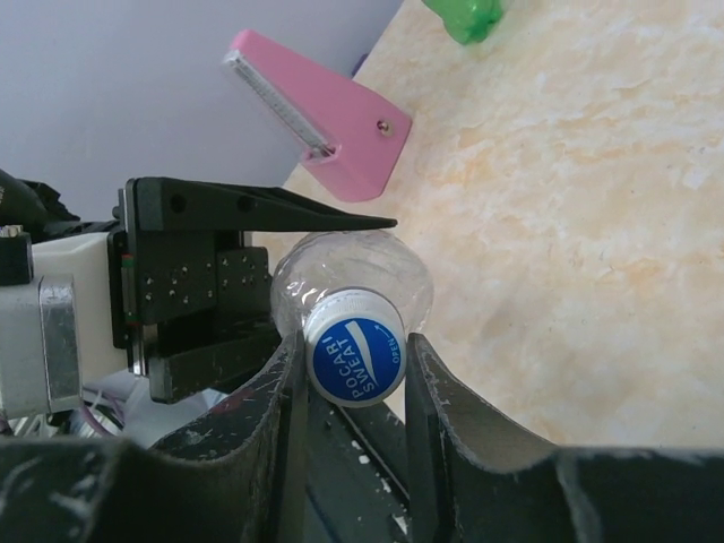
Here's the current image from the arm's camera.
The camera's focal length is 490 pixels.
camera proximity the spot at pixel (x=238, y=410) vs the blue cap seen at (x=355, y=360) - The spot at pixel (x=238, y=410).
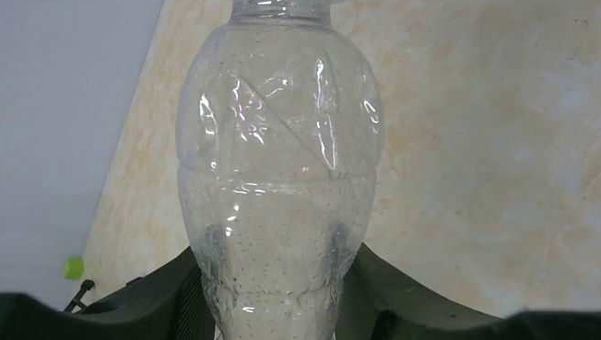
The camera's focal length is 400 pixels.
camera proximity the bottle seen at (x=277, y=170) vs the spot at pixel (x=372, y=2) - The bottle seen at (x=277, y=170).
